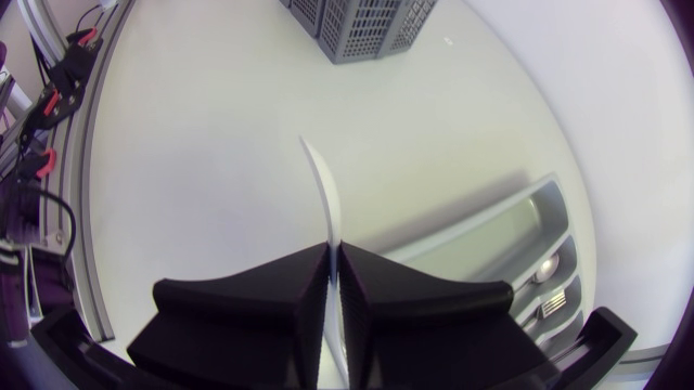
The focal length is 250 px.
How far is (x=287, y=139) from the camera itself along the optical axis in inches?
9.90

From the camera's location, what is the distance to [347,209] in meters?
0.238

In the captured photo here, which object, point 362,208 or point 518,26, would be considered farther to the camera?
point 518,26

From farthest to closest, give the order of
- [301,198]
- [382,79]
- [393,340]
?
[382,79], [301,198], [393,340]

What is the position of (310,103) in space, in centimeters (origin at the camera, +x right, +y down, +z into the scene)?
(-3.0, -9.1, 27.2)

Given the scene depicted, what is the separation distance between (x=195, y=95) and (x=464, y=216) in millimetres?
351

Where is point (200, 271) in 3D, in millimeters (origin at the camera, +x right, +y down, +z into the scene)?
(-125, 81, 190)

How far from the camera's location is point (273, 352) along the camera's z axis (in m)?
0.033

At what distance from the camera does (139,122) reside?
0.222m

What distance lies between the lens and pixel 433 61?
350mm

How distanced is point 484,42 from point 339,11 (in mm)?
416

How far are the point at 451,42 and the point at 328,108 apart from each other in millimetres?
325

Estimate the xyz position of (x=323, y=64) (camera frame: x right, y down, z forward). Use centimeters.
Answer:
(-1.8, -15.5, 29.8)

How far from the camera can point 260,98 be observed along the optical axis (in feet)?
0.862

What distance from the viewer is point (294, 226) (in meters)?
0.222

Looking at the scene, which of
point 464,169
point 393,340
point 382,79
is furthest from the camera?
point 382,79

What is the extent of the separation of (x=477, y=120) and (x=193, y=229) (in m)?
0.394

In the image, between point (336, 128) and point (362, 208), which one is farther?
point (336, 128)

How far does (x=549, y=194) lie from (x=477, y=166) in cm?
12.9

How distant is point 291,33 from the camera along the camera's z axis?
0.310 meters

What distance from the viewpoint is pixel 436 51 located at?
36.4 centimetres

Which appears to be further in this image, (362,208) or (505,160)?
(505,160)

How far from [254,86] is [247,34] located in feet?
0.367
